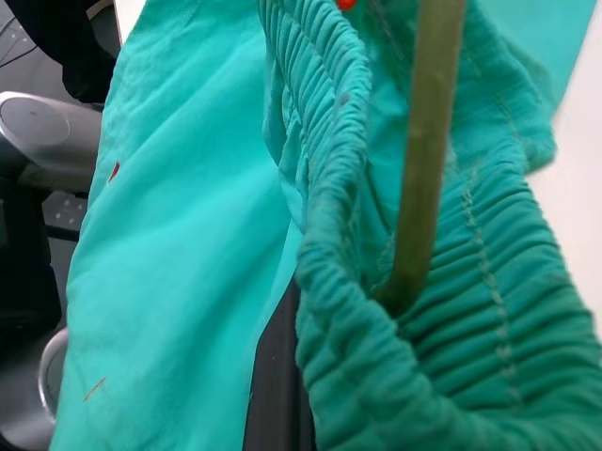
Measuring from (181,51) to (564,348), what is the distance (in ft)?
0.58

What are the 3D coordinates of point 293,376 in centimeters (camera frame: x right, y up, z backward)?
(-0.1, -2.5, -6.3)

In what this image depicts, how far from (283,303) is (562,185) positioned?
158 millimetres

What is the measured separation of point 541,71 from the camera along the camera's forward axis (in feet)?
0.50

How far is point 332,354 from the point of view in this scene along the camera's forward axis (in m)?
0.06

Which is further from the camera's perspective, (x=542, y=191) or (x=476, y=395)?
(x=542, y=191)

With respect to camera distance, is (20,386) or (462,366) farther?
(20,386)

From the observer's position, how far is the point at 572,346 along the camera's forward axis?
6.6 centimetres

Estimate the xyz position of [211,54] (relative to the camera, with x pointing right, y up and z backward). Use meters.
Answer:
(-0.038, 0.077, -0.163)

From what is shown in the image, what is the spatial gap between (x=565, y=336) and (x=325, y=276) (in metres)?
0.05

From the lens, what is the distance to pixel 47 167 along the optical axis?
1.041 ft

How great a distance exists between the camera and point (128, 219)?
138mm

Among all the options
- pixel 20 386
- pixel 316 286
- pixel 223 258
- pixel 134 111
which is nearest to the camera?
pixel 316 286

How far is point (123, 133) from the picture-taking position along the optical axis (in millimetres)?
161

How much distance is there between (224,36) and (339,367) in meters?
0.16

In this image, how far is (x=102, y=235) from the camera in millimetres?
138

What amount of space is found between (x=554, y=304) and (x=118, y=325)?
0.372ft

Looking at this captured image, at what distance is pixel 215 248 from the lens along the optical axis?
11.4 cm

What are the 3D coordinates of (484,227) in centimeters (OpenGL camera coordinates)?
(3.7, 0.0, -7.3)

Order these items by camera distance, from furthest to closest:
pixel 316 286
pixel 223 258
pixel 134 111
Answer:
pixel 134 111
pixel 223 258
pixel 316 286

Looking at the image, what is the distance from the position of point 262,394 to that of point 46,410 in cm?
27.4

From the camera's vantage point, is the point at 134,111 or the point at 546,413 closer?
the point at 546,413

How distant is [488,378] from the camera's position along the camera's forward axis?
6.8cm
